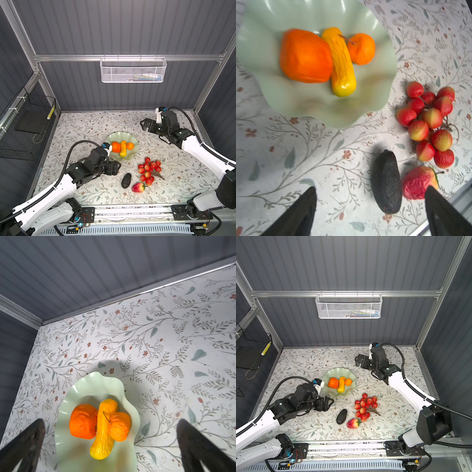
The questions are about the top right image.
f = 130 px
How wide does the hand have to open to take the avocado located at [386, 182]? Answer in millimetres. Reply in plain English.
The physical width of the avocado located at [386, 182] comes out to 51 millimetres.
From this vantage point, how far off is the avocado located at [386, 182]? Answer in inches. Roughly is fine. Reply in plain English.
The distance between the lens and the avocado located at [386, 182] is 8 inches.
